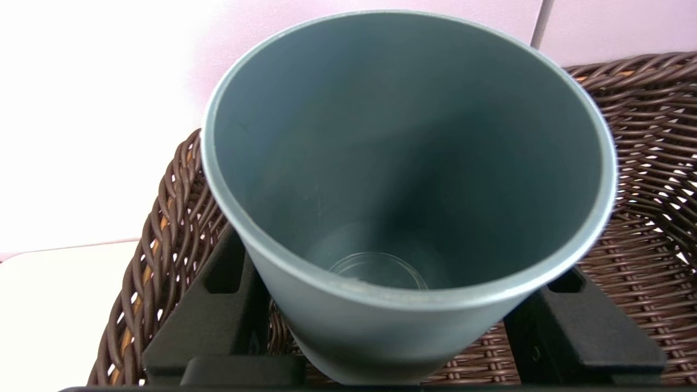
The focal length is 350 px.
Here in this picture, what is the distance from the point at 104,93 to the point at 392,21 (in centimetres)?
16.6

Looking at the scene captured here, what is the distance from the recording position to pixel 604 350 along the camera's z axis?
6.7cm

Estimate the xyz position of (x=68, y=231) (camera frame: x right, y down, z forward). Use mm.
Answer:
(-217, 26, 271)

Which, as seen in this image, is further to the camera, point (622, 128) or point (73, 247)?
point (73, 247)

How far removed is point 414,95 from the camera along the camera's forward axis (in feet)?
0.327

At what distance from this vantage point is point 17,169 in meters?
0.217

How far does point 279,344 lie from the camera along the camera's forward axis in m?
0.199

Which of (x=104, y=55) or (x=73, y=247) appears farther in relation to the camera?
(x=73, y=247)

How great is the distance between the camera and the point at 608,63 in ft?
0.558

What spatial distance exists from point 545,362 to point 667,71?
0.548 ft

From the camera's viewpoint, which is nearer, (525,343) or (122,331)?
(525,343)

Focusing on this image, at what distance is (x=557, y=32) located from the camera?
164 mm

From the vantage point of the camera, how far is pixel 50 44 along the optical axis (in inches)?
6.24

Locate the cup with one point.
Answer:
[402,164]

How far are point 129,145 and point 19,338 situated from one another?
0.550 feet

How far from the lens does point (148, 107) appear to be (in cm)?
18.8

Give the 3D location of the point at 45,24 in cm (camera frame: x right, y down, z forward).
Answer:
(-13.2, -7.6, 15.2)

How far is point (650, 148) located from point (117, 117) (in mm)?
299
